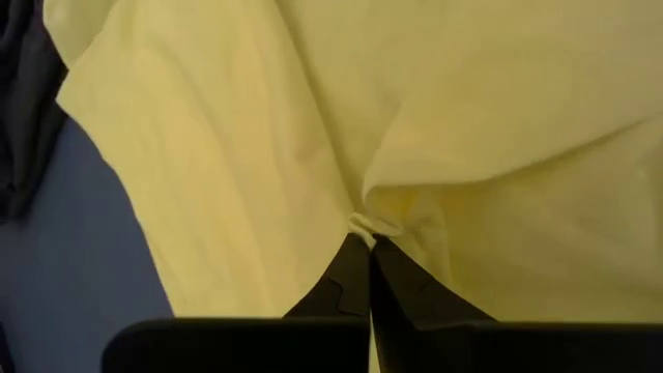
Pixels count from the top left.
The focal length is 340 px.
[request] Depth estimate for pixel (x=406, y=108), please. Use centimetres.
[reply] Roughly 11.8 cm.
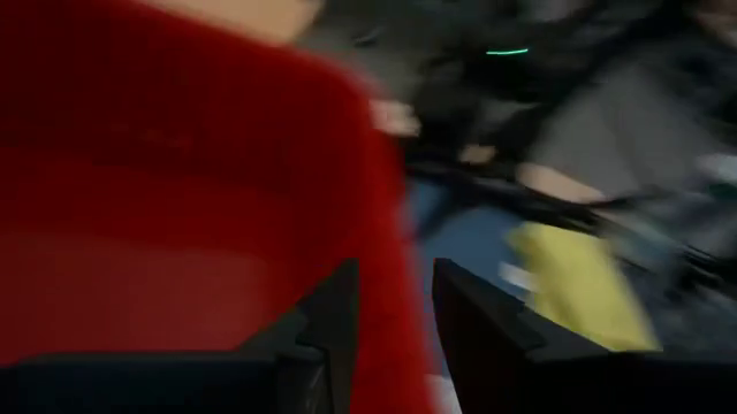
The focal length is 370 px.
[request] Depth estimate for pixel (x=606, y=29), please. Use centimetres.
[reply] Roughly 43.9 cm.
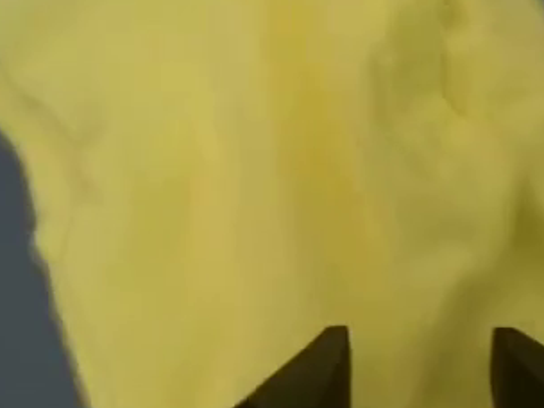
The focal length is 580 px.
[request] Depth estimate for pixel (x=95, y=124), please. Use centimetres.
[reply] Roughly 21.4 cm.
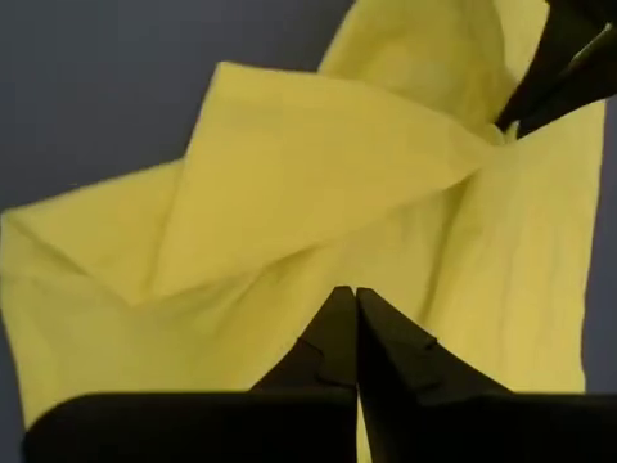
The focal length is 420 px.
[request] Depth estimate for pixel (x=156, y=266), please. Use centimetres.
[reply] Roughly 17.9 cm.
